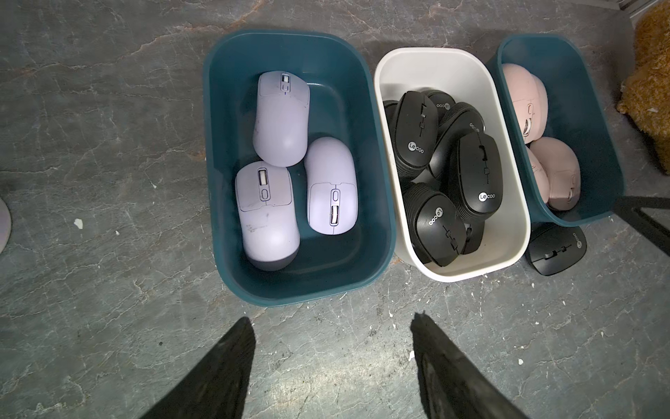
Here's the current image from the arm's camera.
What's the camera's distance to the surface at (386, 112)? [cm] Digits only.

28.7

I'd like the distance from the camera to the surface at (398, 213). [cm] Digits only.

23.6

How far is it from the surface at (390, 343) over to the surface at (103, 32)? [cm] Digits only.

46.5

Need depth of the surface at (103, 32) from the camera. [cm] Digits only.

26.1

